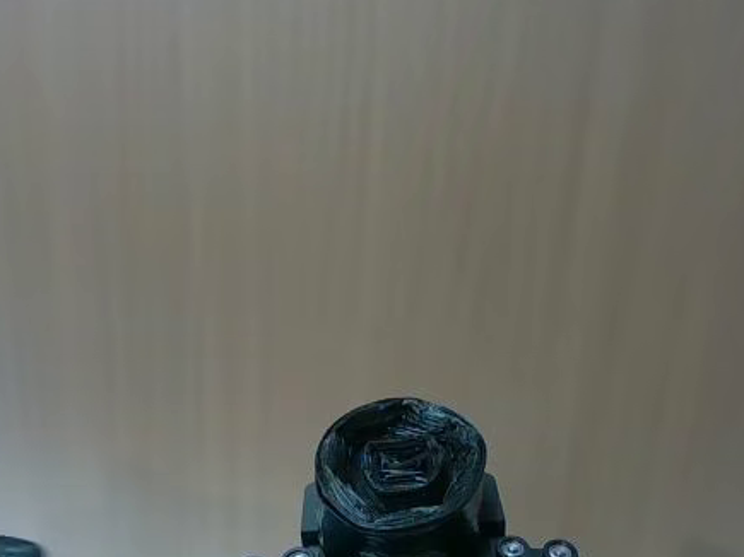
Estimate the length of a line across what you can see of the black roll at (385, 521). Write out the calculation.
Physical span ≈ 3.1 cm
Opposite edges: (322, 521), (476, 521)
Span in pixels = 476 - 322 = 154 px
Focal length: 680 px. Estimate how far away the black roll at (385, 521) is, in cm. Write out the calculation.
Depth = focal length * physical span / span in pixels = 680 * 3.1 / 154 = 13.7 cm
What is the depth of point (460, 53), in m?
0.402
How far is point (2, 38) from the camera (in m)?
0.420
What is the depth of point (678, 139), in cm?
40.7
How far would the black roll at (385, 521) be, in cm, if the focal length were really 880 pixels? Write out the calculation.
Depth = focal length * physical span / span in pixels = 880 * 3.1 / 154 = 17.7 cm
